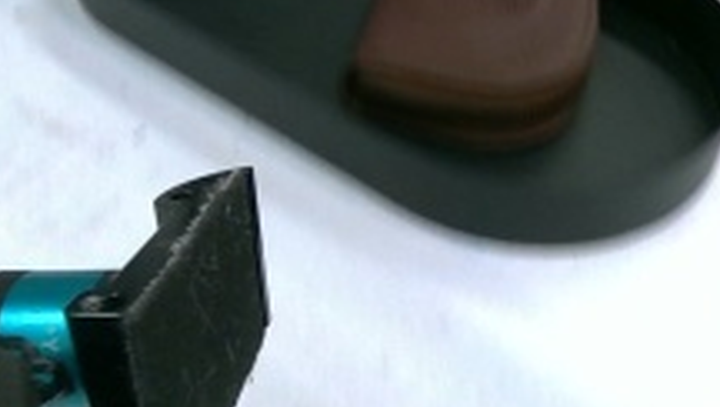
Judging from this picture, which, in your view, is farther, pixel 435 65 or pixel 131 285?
pixel 435 65

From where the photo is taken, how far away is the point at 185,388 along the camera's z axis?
8.9 cm

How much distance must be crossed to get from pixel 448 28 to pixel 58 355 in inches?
7.92

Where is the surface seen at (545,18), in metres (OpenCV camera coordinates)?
(0.066, -0.066, 0.257)

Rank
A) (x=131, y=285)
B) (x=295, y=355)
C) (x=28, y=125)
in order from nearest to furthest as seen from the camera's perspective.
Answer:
(x=131, y=285), (x=295, y=355), (x=28, y=125)

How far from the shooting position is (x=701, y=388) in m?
0.19

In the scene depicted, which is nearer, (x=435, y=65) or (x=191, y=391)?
(x=191, y=391)

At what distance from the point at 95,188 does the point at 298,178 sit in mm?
66

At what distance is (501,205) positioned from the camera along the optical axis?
0.703ft

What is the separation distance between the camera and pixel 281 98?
0.806 ft

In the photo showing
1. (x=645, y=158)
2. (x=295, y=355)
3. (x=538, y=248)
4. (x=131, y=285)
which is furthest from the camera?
(x=645, y=158)

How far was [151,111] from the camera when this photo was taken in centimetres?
27.5

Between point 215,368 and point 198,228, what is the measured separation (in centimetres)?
1.9

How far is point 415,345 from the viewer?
0.669 feet

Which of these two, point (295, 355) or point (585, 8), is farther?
point (585, 8)

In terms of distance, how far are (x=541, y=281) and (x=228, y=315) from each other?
13.6cm

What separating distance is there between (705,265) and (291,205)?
135mm

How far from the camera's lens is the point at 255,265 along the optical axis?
4.74 inches

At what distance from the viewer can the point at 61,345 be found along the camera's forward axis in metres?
0.08

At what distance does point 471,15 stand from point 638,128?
74mm

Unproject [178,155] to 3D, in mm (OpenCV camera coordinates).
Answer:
(-61, -16, 259)

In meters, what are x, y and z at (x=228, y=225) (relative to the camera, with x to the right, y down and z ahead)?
(-0.018, 0.003, 0.106)

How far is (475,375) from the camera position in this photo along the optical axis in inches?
7.73
